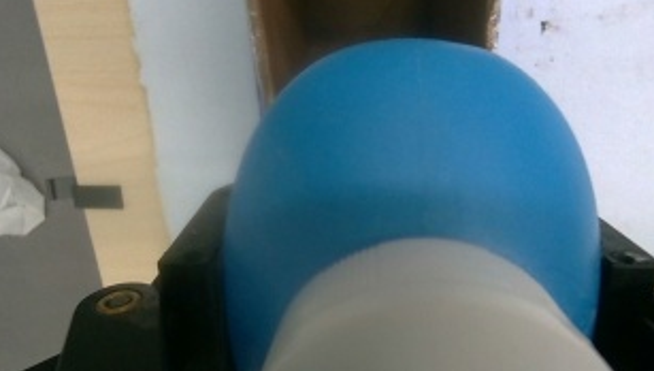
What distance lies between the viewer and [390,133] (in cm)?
7.2

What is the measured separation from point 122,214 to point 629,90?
43.0 centimetres

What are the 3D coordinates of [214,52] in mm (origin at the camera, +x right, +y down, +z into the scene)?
(-87, -103, 364)

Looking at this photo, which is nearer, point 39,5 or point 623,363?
point 623,363

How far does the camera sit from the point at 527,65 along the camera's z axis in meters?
0.34

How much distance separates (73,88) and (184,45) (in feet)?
0.36

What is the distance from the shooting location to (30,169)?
1129mm

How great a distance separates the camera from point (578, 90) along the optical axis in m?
0.34

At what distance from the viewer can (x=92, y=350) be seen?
6.3 cm

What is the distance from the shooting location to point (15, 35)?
1.05m

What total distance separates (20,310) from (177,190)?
112.0 cm

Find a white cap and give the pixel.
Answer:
(444, 367)

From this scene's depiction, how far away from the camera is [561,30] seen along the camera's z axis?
332 mm

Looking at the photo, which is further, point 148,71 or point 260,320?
point 148,71

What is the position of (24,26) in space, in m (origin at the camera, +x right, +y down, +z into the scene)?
(-0.669, -0.351, 1.048)

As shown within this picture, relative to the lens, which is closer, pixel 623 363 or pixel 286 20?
pixel 623 363

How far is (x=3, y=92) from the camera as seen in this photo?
1085mm

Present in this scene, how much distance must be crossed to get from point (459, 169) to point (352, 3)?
298 millimetres
